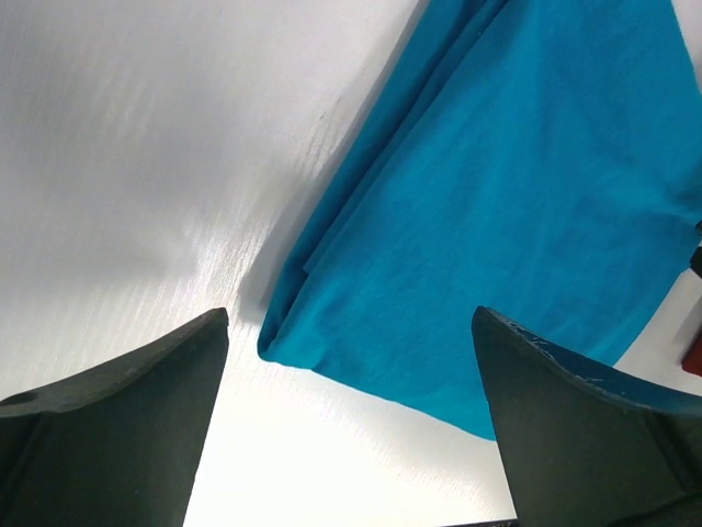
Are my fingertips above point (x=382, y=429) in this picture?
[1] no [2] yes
[2]
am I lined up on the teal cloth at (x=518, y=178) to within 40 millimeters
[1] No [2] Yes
[1]
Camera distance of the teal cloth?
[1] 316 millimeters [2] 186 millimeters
[2]
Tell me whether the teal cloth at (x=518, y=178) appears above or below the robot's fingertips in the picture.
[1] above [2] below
[1]
